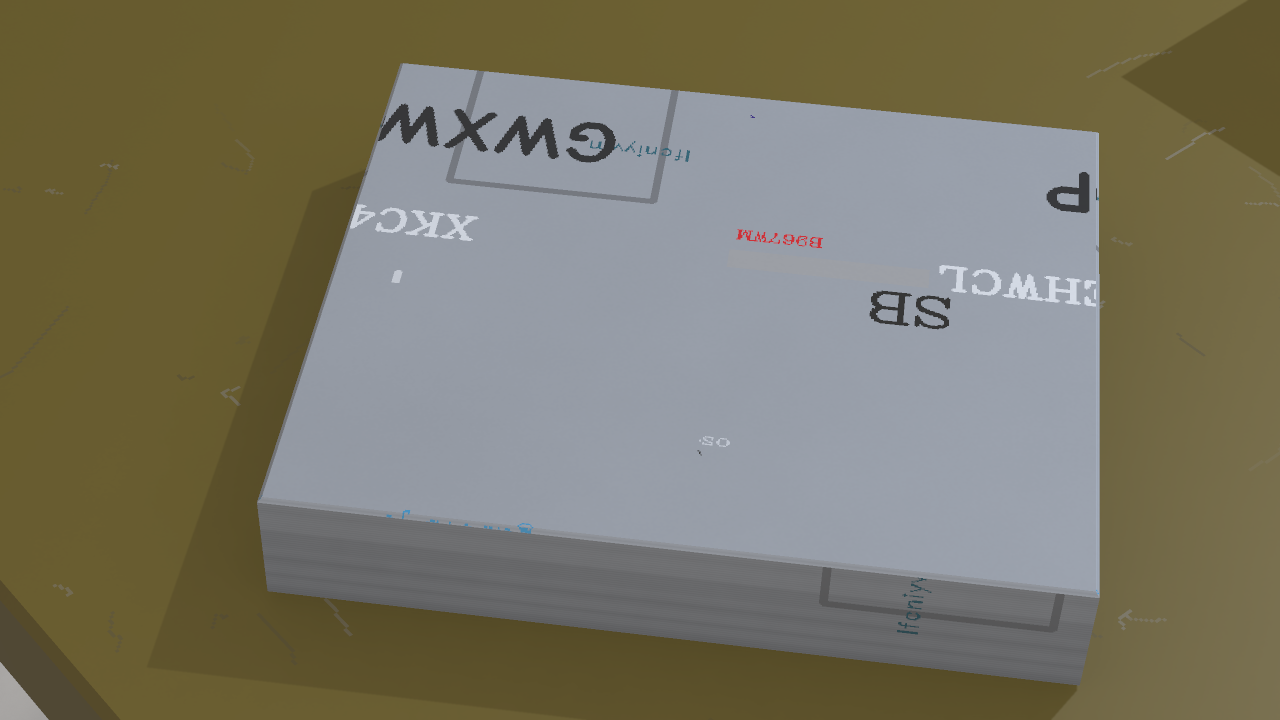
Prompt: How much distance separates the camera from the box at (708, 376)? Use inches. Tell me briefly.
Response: Around 19.5 inches.

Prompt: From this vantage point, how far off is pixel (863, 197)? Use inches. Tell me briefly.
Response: It's roughly 21.0 inches from the lens.

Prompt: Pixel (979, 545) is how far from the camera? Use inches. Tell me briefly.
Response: Around 18.3 inches.

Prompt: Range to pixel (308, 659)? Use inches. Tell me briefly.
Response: 18.7 inches.

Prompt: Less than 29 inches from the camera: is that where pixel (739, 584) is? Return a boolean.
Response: True

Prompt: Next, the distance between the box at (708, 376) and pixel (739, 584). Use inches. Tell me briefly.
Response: 1.9 inches

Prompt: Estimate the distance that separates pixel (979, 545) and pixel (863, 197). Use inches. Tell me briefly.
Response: About 3.9 inches apart.

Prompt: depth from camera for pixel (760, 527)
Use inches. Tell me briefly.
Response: Roughly 18.3 inches.

